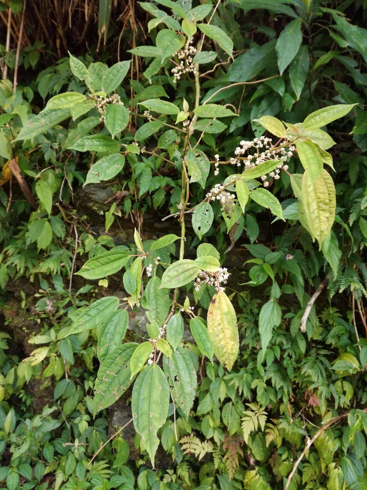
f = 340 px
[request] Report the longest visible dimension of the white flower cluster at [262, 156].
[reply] 10.6 cm
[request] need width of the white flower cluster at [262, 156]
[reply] 7.1 cm
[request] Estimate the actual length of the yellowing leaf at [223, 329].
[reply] 10.4 cm
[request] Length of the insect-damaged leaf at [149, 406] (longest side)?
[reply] 12.8 cm
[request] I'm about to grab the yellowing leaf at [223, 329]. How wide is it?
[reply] 3.7 cm
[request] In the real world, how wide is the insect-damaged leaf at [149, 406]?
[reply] 4.7 cm
